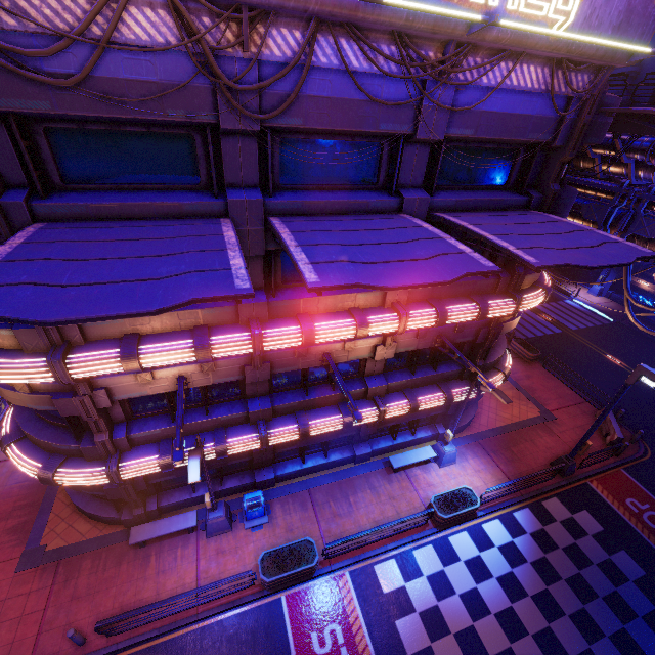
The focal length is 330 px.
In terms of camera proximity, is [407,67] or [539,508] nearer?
[407,67]

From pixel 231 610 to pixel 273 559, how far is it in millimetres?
2105

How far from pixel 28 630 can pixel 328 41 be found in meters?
19.5

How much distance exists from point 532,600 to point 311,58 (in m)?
19.2

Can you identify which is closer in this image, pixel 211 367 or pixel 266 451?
pixel 211 367

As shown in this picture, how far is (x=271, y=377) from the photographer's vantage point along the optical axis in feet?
41.5

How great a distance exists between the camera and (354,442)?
16781 millimetres

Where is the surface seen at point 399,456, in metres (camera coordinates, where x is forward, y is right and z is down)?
(16.61, 3.66, 6.57)

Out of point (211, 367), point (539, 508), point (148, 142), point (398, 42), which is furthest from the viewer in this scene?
point (539, 508)

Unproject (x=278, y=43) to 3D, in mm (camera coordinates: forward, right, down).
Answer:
(6664, -989, -5779)

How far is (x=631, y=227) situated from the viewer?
14031 millimetres

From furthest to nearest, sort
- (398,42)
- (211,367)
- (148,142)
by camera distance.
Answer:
(211,367)
(148,142)
(398,42)

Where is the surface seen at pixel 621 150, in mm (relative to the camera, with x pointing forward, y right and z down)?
(13586, 12206, -7324)

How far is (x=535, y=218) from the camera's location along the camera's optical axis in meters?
10.0

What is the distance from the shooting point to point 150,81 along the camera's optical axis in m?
6.57

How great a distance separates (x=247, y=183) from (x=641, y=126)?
48.9 ft

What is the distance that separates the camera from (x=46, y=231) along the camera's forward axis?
6.52 m

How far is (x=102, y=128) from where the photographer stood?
713cm

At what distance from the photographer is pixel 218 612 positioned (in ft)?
38.5

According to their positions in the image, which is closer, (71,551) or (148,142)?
(148,142)

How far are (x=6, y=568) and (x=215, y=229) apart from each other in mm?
15657

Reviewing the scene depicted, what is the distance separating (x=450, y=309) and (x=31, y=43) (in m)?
12.3

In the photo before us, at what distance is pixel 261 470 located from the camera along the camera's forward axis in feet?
50.5
